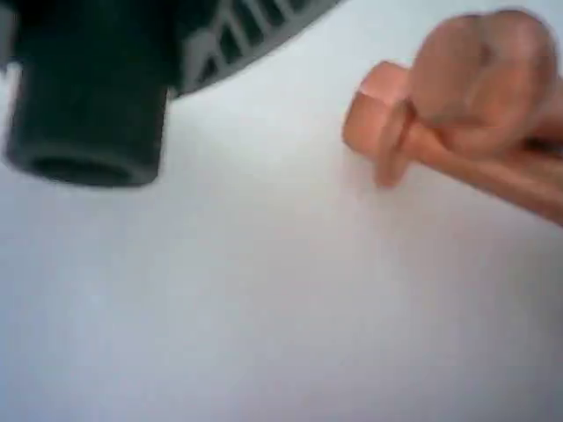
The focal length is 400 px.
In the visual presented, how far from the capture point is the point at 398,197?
151mm

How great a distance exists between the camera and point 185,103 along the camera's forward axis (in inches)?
5.47

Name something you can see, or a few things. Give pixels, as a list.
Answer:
- bolts (457, 114)
- black sleeve (88, 98)

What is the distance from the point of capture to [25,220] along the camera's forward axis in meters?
0.16

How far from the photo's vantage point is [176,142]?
145 mm
